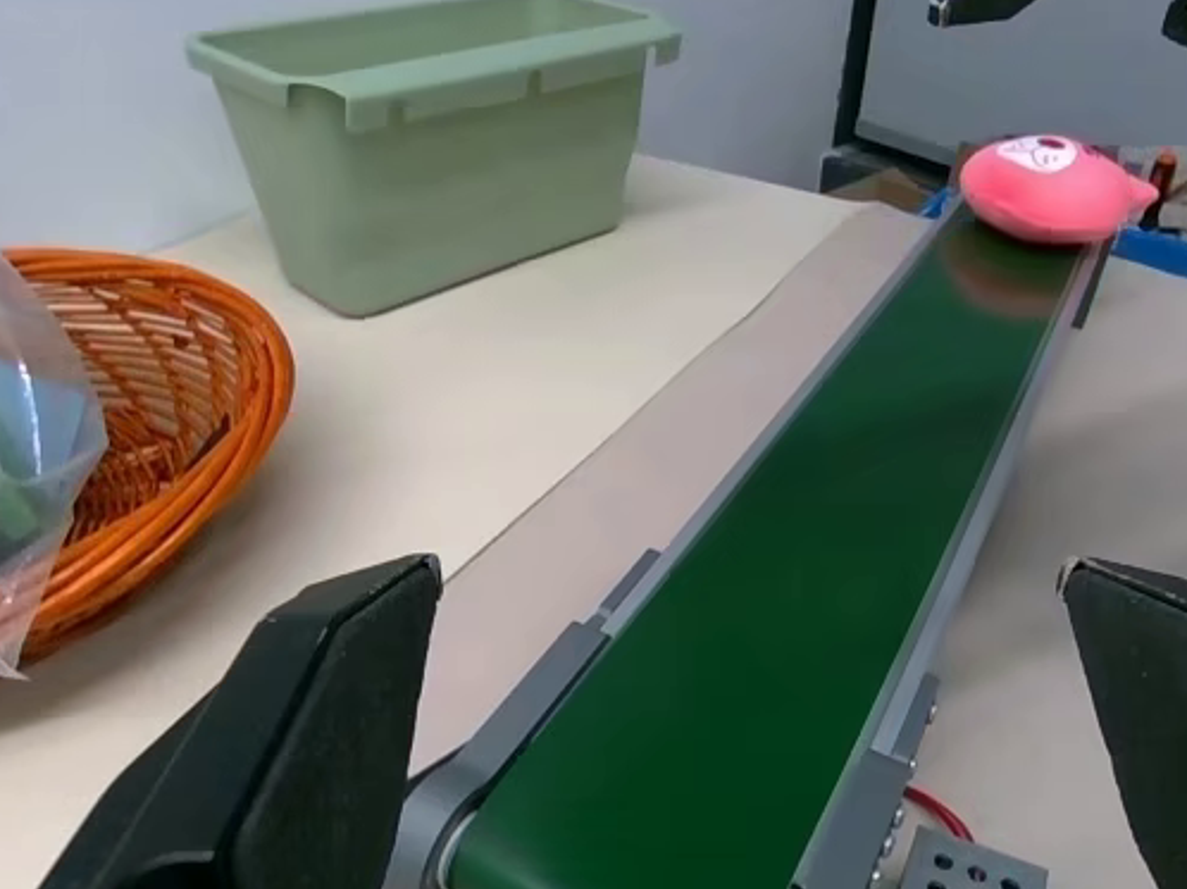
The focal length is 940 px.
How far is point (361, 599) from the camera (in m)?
0.082
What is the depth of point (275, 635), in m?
0.075
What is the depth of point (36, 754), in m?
0.312
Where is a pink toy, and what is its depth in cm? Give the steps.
Pixel: (1049, 184)
Opposite edges: (969, 159), (1131, 223)
Span in pixels = √((1131 - 969)² + (223 - 159)²) = 174 px
Actual span ≈ 9.8 cm
Distance = focal length × actual span / span in pixels = 940 × 9.8 / 174 = 52.9 cm
